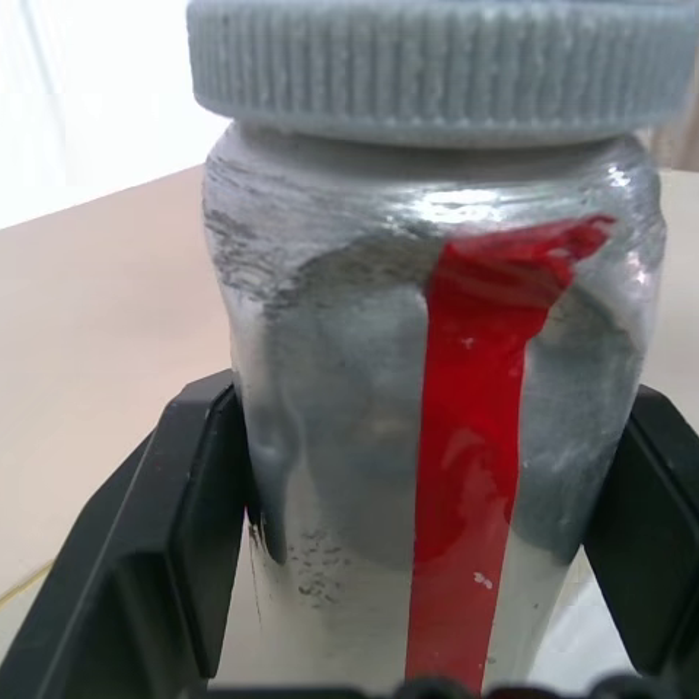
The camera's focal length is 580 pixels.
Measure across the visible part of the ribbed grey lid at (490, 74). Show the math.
True size ~ 5.3 cm
Edges: (192, 74), (692, 74)
Apparent size = 692 - 192 = 500 px
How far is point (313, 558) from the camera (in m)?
0.073
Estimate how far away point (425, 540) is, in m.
0.068
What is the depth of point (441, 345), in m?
0.058
